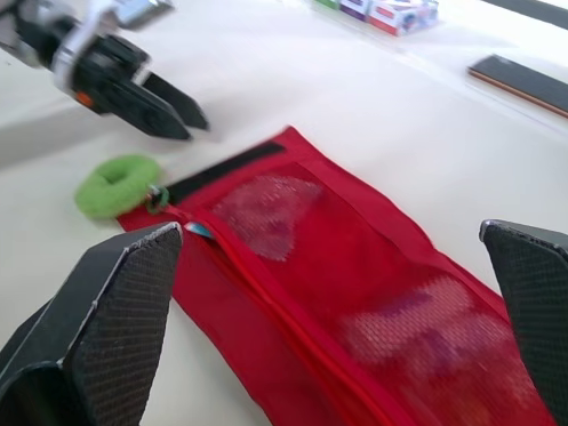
What's the distance to the point at (x=522, y=115) from the camera position?
Options: 34.4 inches | 19.5 inches
19.5 inches
distance from camera to the point at (x=216, y=246)?
Options: 8.5 inches | 5.6 inches | 12.7 inches
12.7 inches
How much distance separates the camera from the point at (x=420, y=251)?
Options: 12.7 inches | 22.7 inches | 7.2 inches | 4.0 inches
12.7 inches
How far apart, point to point, are the point at (x=73, y=315) and the point at (x=302, y=162)?
Options: 3.7 inches | 7.0 inches | 13.3 inches
13.3 inches
What's the depth of the point at (x=394, y=183) in this frame?
Options: 3.9 inches | 15.2 inches | 7.7 inches
15.2 inches
What's the depth of the point at (x=302, y=162) in this frame?
Options: 15.5 inches | 24.5 inches | 38.9 inches | 9.7 inches
15.5 inches
distance camera the point at (x=73, y=315)
Options: 4.0 inches | 6.6 inches | 2.4 inches
2.4 inches
